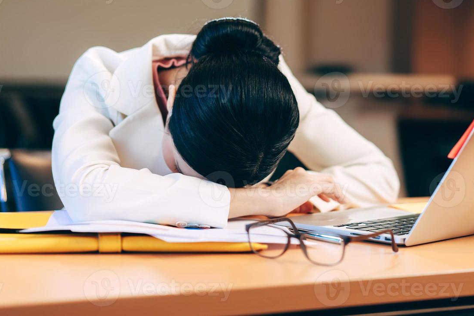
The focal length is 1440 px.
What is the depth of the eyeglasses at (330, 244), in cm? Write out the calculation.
Opposite edges: (246, 232), (398, 250)
Actual size ~ 20.2 cm
Size in the image = sqrt((398 - 246)**2 + (250 - 232)**2) = 153 px
Depth = focal length * actual size / size in the image = 1440 * 20.2 / 153 = 190.1 cm
